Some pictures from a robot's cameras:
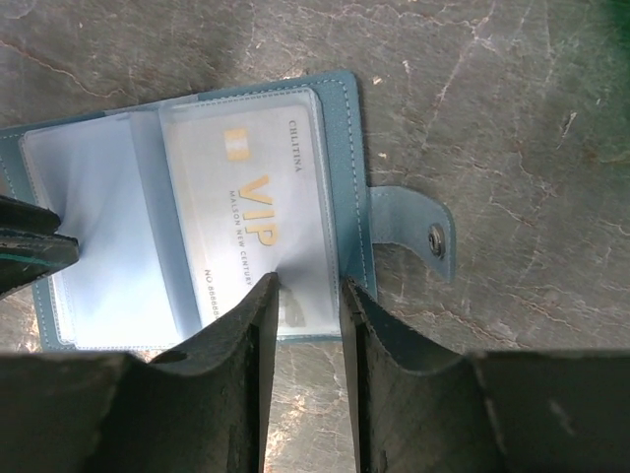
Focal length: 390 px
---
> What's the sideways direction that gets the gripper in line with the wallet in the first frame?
left
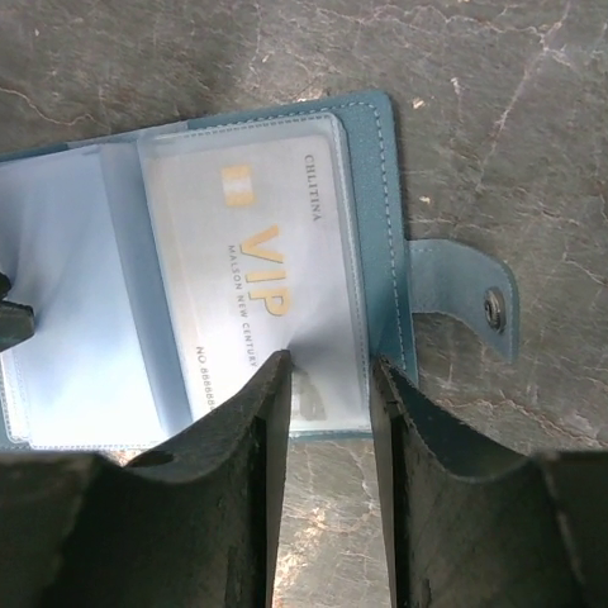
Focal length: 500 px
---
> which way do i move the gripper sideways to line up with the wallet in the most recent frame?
left
